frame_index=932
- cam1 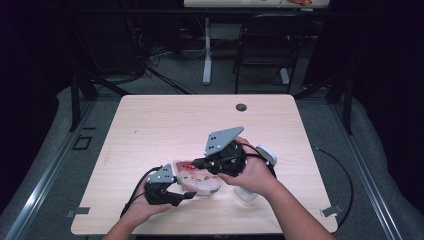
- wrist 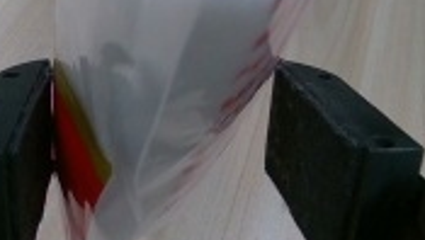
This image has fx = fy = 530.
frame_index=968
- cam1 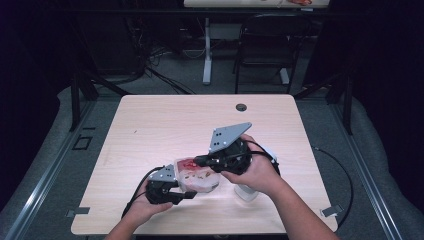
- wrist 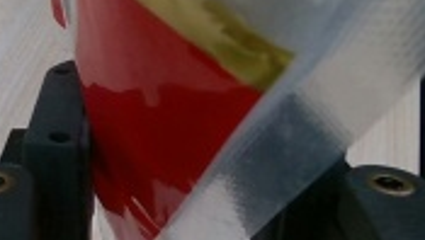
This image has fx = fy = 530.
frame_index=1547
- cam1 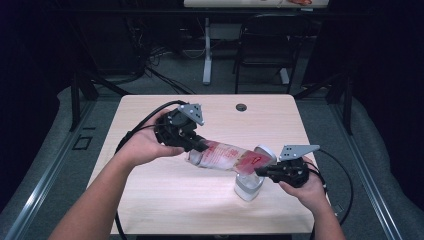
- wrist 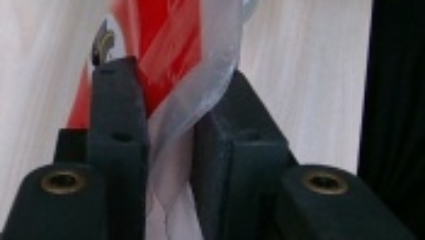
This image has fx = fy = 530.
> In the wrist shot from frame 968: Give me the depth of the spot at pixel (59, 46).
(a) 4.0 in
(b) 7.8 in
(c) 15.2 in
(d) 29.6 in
(b) 7.8 in
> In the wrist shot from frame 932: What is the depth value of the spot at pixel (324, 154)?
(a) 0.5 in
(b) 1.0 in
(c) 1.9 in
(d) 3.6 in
(d) 3.6 in
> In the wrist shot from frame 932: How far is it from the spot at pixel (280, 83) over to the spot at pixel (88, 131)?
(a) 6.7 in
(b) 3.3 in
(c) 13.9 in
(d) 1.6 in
(d) 1.6 in
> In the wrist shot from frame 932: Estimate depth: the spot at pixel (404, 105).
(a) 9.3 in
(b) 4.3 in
(a) 9.3 in
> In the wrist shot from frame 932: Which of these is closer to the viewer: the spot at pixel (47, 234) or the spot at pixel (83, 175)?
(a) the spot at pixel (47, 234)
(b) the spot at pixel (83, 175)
(b) the spot at pixel (83, 175)
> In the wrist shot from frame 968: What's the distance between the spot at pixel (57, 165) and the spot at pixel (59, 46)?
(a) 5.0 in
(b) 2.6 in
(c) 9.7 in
(a) 5.0 in
